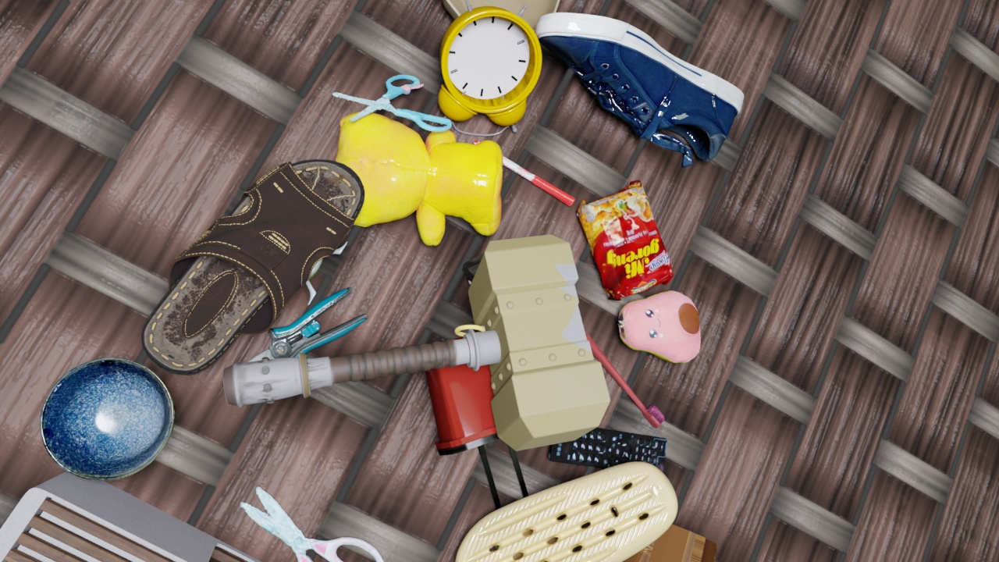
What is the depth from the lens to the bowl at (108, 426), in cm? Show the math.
Edges: (40, 418), (173, 418)
True size across the view ≈ 13.0 cm
Size in the image = 173 − 40 = 133 px
Focal length ≈ 720 px
Depth = focal length × true size ÷ size in the image = 720 × 13.0 ÷ 133 = 70.4 cm
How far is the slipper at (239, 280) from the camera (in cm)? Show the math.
Edges: (153, 362), (348, 167)
True size across the view ≈ 26.9 cm
Size in the image = √((348 − 153)² + (362 − 167)²) = 276 px
Depth = focal length × true size ÷ size in the image = 720 × 26.9 ÷ 276 = 70.2 cm
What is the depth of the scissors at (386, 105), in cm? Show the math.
Edges: (332, 93), (452, 126)
True size across the view ≈ 13.6 cm
Size in the image = √((452 − 332)² + (126 − 93)²) = 124 px
Depth = focal length × true size ÷ size in the image = 720 × 13.6 ÷ 124 = 79.0 cm
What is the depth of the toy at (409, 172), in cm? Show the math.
Edges: (335, 160), (501, 200)
True size across the view ≈ 18.8 cm
Size in the image = √((501 − 335)² + (200 − 160)²) = 171 px
Depth = focal length × true size ÷ size in the image = 720 × 18.8 ÷ 171 = 79.2 cm
